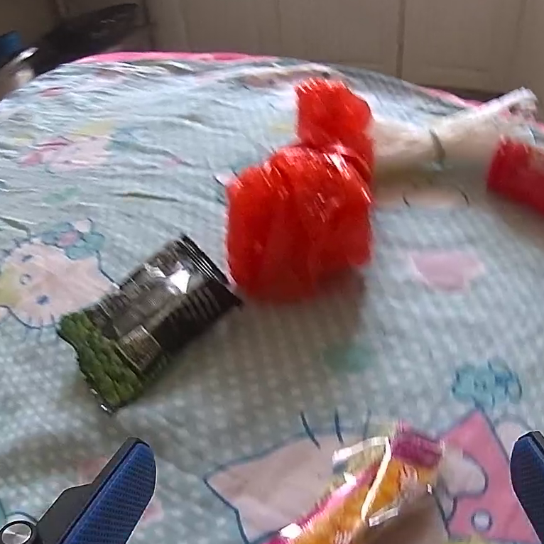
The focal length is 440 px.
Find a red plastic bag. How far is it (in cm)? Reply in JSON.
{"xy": [301, 207], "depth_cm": 16.7}
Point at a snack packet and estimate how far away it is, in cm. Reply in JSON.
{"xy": [388, 474], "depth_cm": 12.7}
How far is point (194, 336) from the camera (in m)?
0.176
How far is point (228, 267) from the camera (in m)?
0.205
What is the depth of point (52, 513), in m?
0.073
